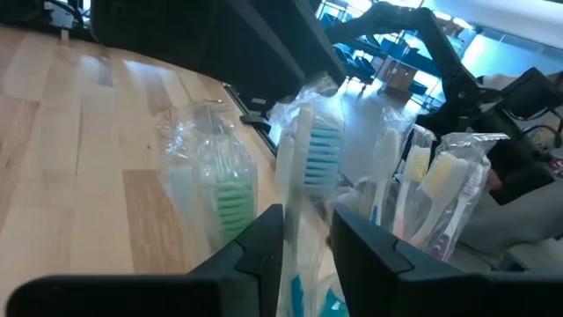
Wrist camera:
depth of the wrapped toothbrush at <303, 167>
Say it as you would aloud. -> Ten centimetres.
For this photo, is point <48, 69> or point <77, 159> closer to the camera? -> Point <77, 159>.
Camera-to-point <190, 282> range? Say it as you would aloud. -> Three centimetres.
